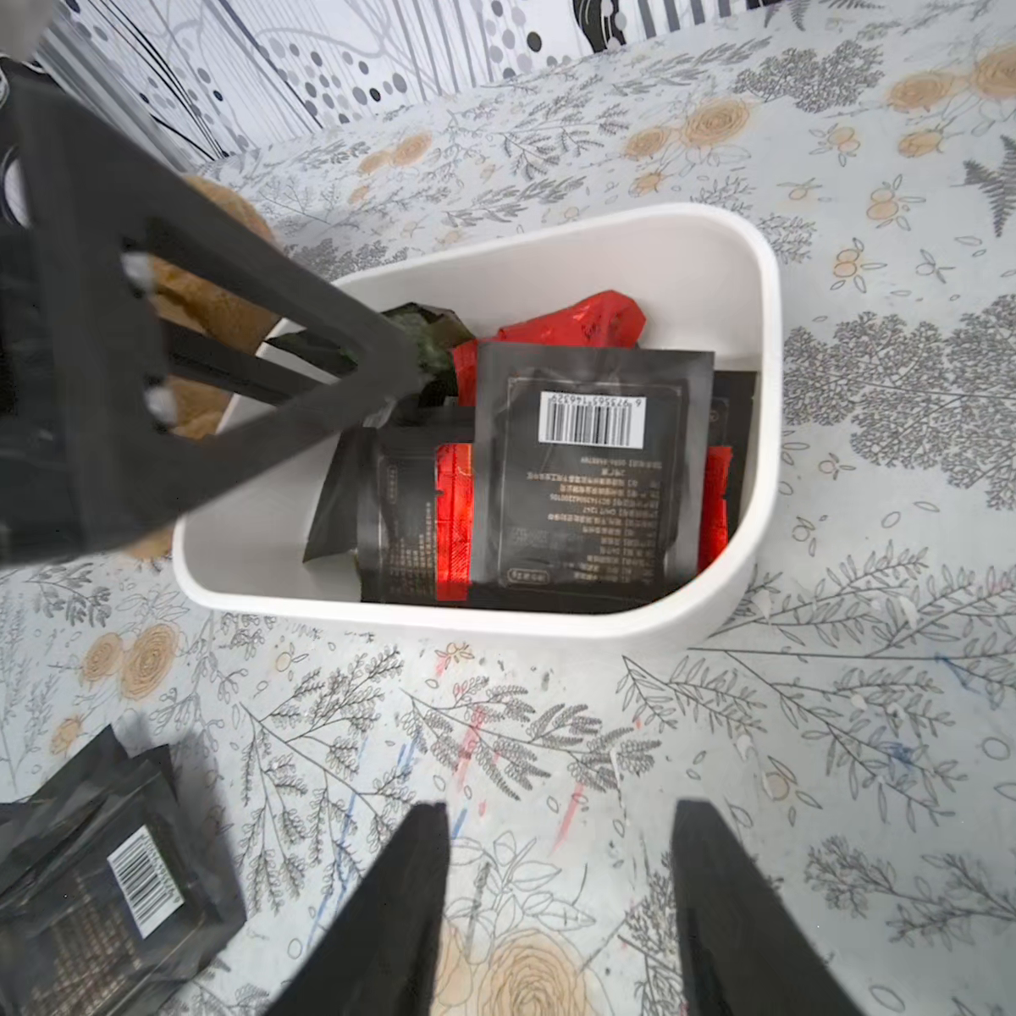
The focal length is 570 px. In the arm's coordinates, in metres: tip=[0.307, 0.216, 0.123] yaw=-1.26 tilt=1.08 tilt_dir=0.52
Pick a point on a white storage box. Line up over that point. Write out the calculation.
White storage box: at (688, 259)
Going straight down, the gripper lands at: (683, 868)
Gap right in the image ≈ 0.034 m
Gap up in the image ≈ 0.193 m
Image right, in the arm's axes = (cos(yaw), sin(yaw)) = (cos(-1.26), sin(-1.26)) = (0.306, -0.952)
Image up, in the arm's axes = (-sin(yaw), cos(yaw)) = (0.952, 0.306)
Move = gap right × image right + gap up × image up = 0.034 × (0.306, -0.952) + 0.193 × (0.952, 0.306) = (0.194, 0.027) m
Goal = tip + move = (0.307, 0.216) + (0.194, 0.027) = (0.501, 0.243) m
Length of the move = √(0.194² + 0.027²) = 0.196 m
Lined up before moving (within 0.02 m)? 0.196 ≥ 0.02, so no
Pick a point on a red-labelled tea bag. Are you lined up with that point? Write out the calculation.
Red-labelled tea bag: at (457, 453)
Going straight down, the gripper lands at: (683, 868)
Gap right in the image ≈ -0.054 m
Gap up in the image ≈ 0.115 m
Image right, in the arm's axes = (cos(yaw), sin(yaw)) = (cos(-1.26), sin(-1.26)) = (0.306, -0.952)
Image up, in the arm's axes = (-sin(yaw), cos(yaw)) = (0.952, 0.306)
Move = gap right × image right + gap up × image up = -0.054 × (0.306, -0.952) + 0.115 × (0.952, 0.306) = (0.093, 0.087) m
Goal = tip + move = (0.307, 0.216) + (0.093, 0.087) = (0.400, 0.303) m
Length of the move = √(0.093² + 0.087²) = 0.127 m
Lined up (within 0.02 m)? 0.127 ≥ 0.02, so no
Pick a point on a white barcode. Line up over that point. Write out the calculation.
White barcode: at (146, 883)
Going straight down, the gripper lands at: (683, 868)
Gap right in the image ≈ -0.211 m
Gap up in the image ≈ -0.005 m
Image right, in the arm's axes = (cos(yaw), sin(yaw)) = (cos(-1.26), sin(-1.26)) = (0.306, -0.952)
Image up, in the arm's axes = (-sin(yaw), cos(yaw)) = (0.952, 0.306)
Move = gap right × image right + gap up × image up = -0.211 × (0.306, -0.952) + (-0.005) × (0.952, 0.306) = (-0.069, 0.199) m
Goal = tip + move = (0.307, 0.216) + (-0.069, 0.199) = (0.238, 0.415) m
Length of the move = √((-0.069)² + 0.199²) = 0.211 m
Lined up before moving (within 0.02 m)? 0.211 ≥ 0.02, so no
